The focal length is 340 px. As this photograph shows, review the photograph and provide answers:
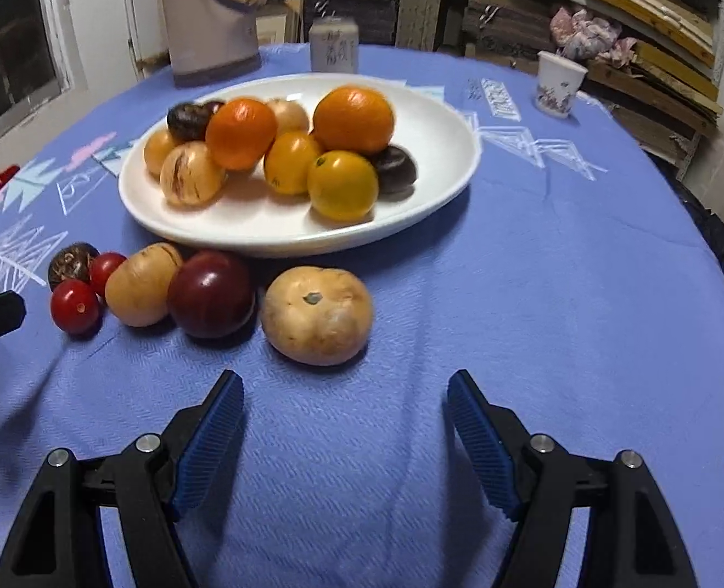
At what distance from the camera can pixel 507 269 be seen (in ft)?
0.587

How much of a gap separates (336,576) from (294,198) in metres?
0.197

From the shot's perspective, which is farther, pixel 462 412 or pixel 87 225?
pixel 87 225

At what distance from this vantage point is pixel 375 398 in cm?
13.2

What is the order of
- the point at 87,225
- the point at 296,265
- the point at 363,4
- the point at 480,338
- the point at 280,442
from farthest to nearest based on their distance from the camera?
the point at 363,4
the point at 87,225
the point at 296,265
the point at 480,338
the point at 280,442

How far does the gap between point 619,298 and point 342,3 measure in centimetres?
146.6

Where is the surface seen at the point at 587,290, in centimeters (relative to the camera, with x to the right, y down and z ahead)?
(13.7, -0.1, 17.1)

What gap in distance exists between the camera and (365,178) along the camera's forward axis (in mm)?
166

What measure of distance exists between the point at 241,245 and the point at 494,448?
0.394 feet

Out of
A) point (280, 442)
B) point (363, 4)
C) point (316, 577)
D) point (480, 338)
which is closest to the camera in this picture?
point (316, 577)

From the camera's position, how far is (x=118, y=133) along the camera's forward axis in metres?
0.314

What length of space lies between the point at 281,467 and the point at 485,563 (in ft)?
0.284

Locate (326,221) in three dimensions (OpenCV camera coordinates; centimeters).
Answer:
(-2.0, -4.1, 18.6)

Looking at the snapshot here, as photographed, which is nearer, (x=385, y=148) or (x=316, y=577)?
(x=316, y=577)

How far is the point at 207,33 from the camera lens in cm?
35.2

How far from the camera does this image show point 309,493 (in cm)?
10.6

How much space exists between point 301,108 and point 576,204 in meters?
0.229

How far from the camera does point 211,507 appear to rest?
99 millimetres

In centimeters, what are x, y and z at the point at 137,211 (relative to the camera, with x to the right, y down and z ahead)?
(-12.0, -4.4, 14.8)

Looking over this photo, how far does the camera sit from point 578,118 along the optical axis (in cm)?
37.6

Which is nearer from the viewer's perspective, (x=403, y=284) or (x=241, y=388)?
(x=241, y=388)

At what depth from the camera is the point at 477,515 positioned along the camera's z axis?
0.101 metres

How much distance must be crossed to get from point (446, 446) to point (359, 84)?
1.037 ft
